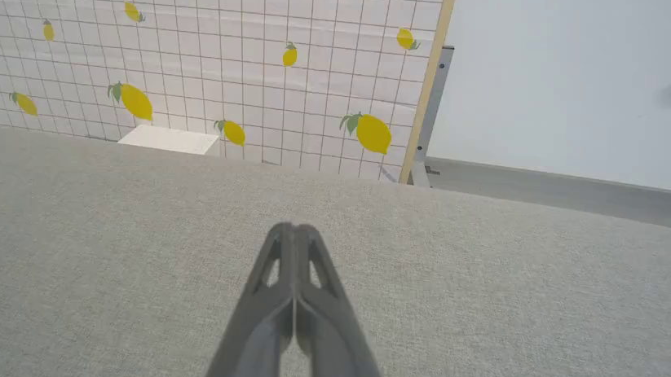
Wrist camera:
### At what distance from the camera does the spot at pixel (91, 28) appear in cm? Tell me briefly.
88.0 centimetres or so.

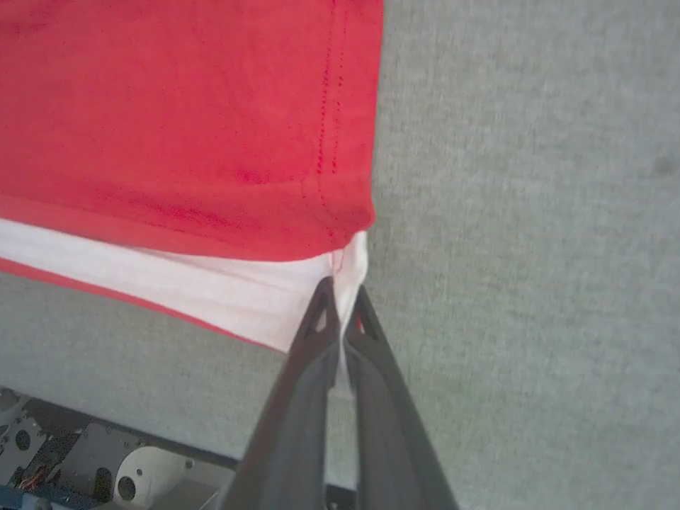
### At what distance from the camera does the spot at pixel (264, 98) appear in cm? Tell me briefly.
12.0 centimetres or so.

